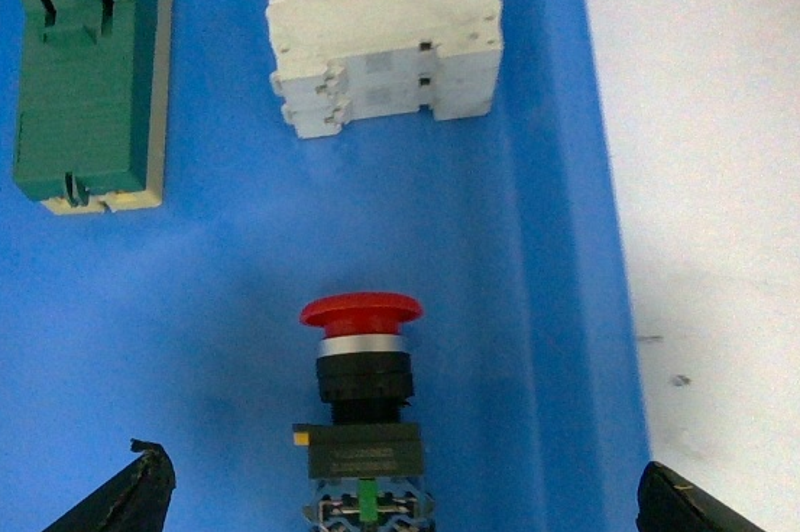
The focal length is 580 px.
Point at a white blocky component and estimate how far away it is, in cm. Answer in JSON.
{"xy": [386, 52], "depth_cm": 18.0}
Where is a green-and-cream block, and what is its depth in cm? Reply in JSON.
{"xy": [90, 94], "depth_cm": 19.4}
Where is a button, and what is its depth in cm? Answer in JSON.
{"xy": [362, 430], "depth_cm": 15.7}
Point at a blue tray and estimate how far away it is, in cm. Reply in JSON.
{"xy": [25, 385], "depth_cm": 20.5}
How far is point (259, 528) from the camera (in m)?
0.18
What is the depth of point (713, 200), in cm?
20.1
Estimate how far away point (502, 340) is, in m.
0.19
